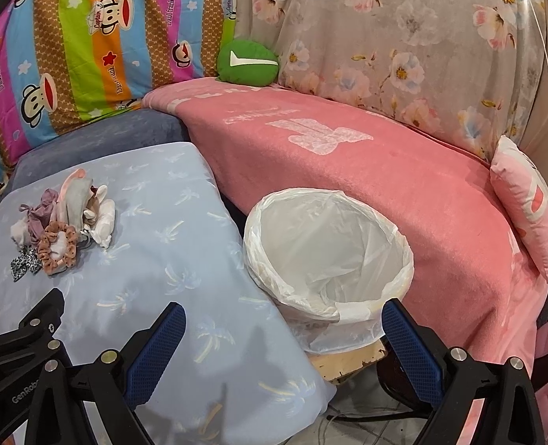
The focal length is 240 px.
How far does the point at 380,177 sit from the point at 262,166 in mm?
268

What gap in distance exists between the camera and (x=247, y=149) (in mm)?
581

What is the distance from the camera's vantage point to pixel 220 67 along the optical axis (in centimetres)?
114.7

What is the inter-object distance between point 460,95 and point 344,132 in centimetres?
53.8

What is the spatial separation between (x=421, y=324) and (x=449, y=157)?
0.579 m

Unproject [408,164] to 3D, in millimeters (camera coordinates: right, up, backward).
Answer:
(332, 150, -529)

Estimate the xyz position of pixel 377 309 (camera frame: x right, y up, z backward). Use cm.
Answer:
(11.7, -9.7, -24.5)

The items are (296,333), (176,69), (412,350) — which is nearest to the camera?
(412,350)

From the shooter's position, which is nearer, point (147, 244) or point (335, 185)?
point (147, 244)

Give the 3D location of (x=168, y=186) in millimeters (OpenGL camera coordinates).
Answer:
(-198, 70, -427)

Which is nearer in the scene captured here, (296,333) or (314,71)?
(296,333)

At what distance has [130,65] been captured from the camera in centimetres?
79.0

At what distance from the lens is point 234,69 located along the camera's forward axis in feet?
3.709

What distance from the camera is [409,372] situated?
0.071 meters

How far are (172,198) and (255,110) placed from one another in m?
0.478

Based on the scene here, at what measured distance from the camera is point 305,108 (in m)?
0.830

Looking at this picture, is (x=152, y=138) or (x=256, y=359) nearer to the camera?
(x=256, y=359)

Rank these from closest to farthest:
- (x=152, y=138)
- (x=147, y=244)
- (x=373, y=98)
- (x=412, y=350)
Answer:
(x=412, y=350) < (x=147, y=244) < (x=152, y=138) < (x=373, y=98)

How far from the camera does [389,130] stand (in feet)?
2.402

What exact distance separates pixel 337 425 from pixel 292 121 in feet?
3.498

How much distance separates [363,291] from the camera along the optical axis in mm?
402

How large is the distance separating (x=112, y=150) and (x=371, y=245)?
31.92 inches

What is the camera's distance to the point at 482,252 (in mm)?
311
